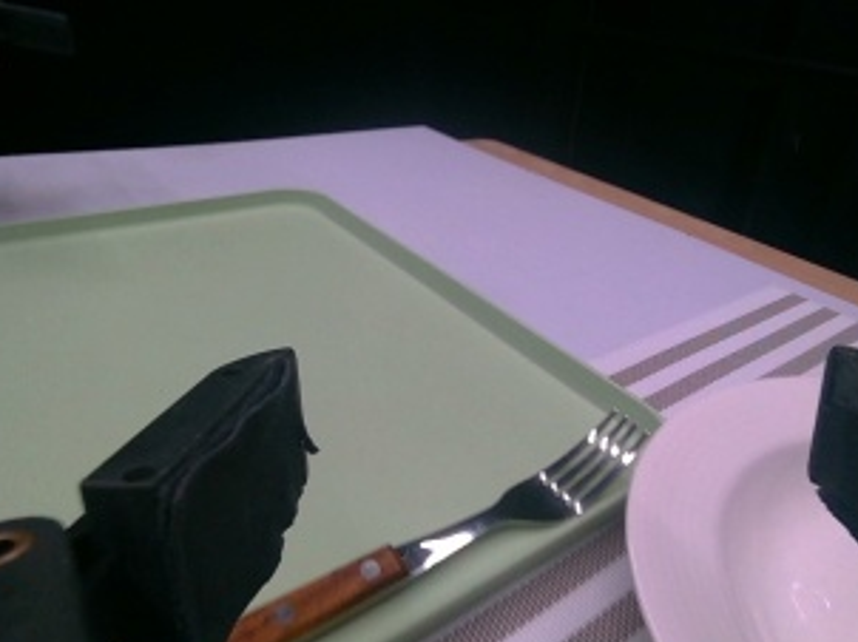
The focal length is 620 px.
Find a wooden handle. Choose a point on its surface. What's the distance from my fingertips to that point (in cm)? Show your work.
Where the fingertips would meet: at (550, 388), depth ~ 11.2 cm
Wooden handle: at (274, 629), depth ~ 16.9 cm
Forward = object depth - fingertip depth = 16.9 - 11.2 = 5.7 cm
Right of the fingertips ~ -7.1 cm
Down from the fingertips ~ 7.1 cm
Total distance = sqrt(forward**2 + right**2 + down**2) = sqrt(5.7**2 + (-7.1)**2 + 7.1**2) = 11.5 cm
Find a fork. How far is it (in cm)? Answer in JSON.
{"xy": [555, 495], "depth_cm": 23.0}
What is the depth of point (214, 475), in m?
0.067
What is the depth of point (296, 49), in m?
0.764
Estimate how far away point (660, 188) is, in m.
1.537
